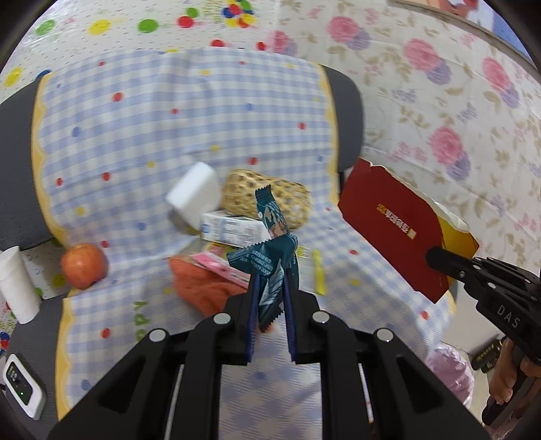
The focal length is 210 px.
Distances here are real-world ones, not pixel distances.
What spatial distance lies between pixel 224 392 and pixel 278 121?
405 millimetres

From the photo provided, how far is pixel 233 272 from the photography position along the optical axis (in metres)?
0.237

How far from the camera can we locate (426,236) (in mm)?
142

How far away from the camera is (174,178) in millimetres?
288

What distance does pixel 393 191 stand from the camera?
0.174 m

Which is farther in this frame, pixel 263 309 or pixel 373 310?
pixel 373 310

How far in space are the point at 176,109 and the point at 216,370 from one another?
1.064ft

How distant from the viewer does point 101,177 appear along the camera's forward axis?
8.42 inches

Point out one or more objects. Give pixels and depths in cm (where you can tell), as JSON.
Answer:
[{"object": "woven basket", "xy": [241, 193], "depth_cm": 29.2}, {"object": "checked cloth", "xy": [175, 118], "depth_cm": 25.8}, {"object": "white sponge block", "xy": [193, 198], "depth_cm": 25.8}, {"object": "apple", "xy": [84, 265]}]

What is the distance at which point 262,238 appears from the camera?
0.880 feet

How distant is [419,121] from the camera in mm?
408

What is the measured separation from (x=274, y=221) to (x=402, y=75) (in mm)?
610

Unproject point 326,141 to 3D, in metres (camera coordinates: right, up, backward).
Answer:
(0.125, 0.189, -0.417)

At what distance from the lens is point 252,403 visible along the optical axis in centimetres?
13.2

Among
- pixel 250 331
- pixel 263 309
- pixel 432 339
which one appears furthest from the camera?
pixel 432 339

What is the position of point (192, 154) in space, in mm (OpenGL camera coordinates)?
(-120, 116, -297)

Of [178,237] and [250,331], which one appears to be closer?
[250,331]

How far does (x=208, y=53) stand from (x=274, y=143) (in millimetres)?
212
